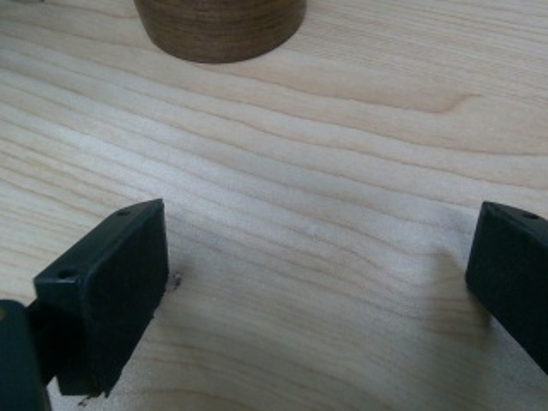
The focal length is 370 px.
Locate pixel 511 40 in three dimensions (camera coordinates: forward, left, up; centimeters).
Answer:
(14.2, -9.2, 6.4)

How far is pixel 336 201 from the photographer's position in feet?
0.367

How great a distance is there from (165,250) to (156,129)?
5.6 cm

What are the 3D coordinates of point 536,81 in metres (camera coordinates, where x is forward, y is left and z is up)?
(0.132, -0.095, 0.045)

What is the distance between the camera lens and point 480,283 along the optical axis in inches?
3.45

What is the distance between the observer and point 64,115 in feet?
0.427

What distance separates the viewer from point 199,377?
9.1 cm

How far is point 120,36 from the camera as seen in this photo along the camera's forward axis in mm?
148

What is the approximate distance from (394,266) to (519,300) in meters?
0.034

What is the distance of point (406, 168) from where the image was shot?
4.58 inches

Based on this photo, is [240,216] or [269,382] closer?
[269,382]

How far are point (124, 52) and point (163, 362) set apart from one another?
0.377 feet

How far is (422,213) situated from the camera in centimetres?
10.9

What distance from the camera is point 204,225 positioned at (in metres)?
0.109

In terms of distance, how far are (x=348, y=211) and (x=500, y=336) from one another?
0.051 meters

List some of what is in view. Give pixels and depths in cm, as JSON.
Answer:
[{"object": "brown cup", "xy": [218, 26], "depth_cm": 12.5}]

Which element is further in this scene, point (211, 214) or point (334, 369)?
point (211, 214)

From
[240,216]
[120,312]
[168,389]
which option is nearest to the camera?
[120,312]
